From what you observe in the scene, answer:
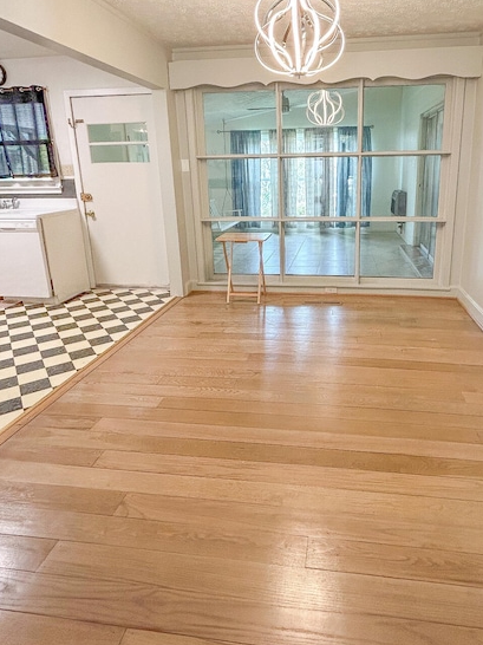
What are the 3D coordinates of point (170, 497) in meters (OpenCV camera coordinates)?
(-0.27, 0.68, 1.73)

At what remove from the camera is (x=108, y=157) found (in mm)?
4021

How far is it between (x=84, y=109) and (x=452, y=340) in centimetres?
414

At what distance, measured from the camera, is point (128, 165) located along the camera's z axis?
3984mm

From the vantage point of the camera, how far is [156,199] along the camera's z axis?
4.05 meters

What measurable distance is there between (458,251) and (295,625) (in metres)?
3.44

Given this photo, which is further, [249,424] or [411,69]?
[411,69]

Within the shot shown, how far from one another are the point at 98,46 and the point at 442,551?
3.33 m

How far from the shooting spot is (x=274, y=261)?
4.21m

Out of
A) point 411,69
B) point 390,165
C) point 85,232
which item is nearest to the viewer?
point 411,69

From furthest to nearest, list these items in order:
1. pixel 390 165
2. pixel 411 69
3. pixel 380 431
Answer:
pixel 390 165
pixel 411 69
pixel 380 431

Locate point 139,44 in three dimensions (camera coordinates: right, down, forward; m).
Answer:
(-0.83, -2.30, 2.94)

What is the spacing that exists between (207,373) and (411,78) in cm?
310

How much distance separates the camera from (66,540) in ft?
5.27

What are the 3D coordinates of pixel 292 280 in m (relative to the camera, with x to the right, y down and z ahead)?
(0.58, -0.49, 4.15)

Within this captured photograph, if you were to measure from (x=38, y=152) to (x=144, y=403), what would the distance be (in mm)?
3321

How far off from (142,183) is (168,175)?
0.46 metres

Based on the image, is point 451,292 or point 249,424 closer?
point 249,424

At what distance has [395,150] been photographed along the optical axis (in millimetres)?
3429

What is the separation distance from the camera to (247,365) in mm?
2663

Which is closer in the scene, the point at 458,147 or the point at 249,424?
the point at 249,424

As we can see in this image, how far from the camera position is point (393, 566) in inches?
53.2

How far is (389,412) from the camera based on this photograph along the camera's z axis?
6.78 feet
